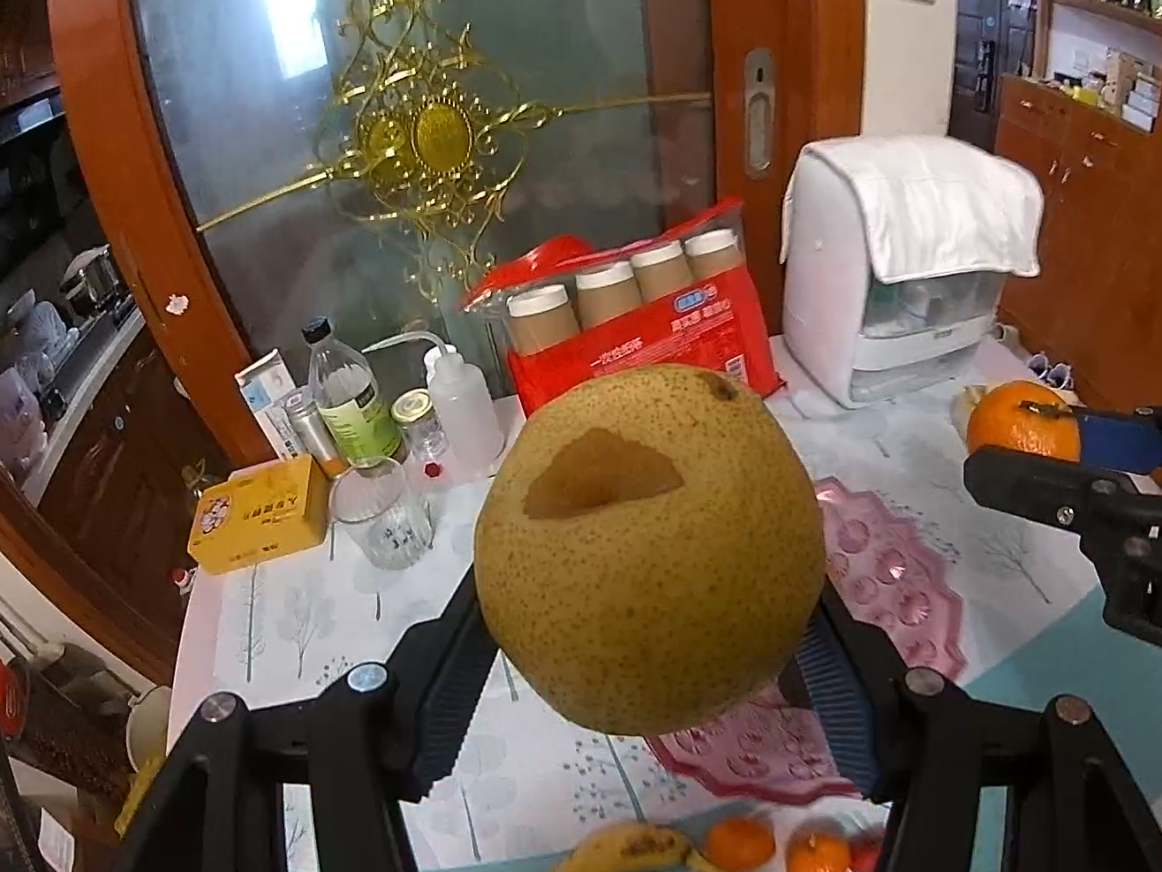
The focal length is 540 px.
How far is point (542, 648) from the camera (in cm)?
7.6
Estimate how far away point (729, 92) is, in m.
0.510
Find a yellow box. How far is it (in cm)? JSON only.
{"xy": [271, 511], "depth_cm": 49.2}
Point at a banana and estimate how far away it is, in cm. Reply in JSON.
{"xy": [634, 846], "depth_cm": 28.5}
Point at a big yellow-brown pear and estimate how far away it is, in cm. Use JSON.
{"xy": [649, 531], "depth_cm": 7.9}
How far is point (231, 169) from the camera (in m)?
0.405
